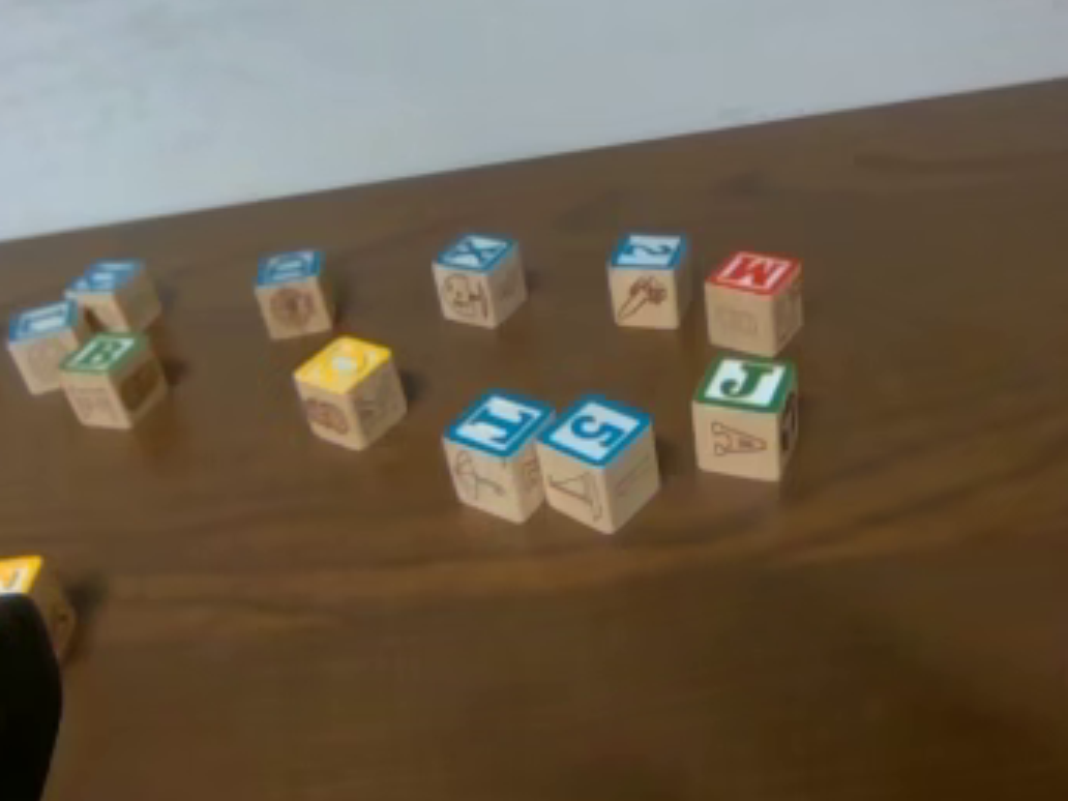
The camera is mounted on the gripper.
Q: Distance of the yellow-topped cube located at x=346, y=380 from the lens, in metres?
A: That's 0.389 metres.
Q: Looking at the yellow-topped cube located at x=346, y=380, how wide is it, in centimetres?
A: 3.8 centimetres or so.
